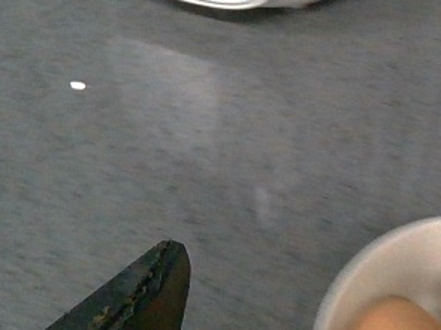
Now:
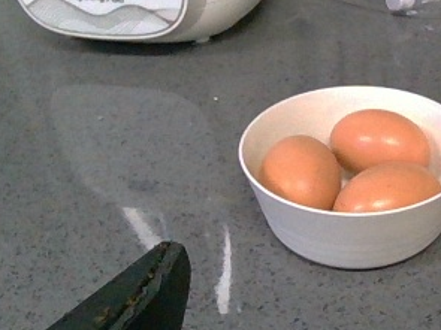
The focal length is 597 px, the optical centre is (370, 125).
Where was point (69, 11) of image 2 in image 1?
out of view
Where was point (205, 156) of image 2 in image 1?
[271, 238]
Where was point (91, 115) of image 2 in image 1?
[138, 124]
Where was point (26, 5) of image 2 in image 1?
out of view
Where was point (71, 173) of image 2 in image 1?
[96, 237]
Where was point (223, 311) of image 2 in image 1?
out of view
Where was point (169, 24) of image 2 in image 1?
out of view
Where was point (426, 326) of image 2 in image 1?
out of view
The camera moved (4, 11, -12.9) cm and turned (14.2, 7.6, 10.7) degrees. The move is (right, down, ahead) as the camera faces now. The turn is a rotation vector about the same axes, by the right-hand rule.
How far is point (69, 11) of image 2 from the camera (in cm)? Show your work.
Same point in image 1: out of view, so can't triangulate
Depth ~ 47.4 cm
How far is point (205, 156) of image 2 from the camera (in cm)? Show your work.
Same point in image 1: (271, 238)
Lens distortion: small
Corrected for the turn = (271, 238) rotated by (-14.2, -7.6, -10.7) degrees = (215, 435)
Parallax in y = 435 - 156 = 279 px
Pixels from centre = 435 - 125 = 310 px
Depth = (focal length * move down - pixels from centre * move ahead) / parallax = (597 * 11 - 310 * (-12.9)) / 279 = (6567 - (-3999)) / 279 = 10566 / 279 = 37.9 cm
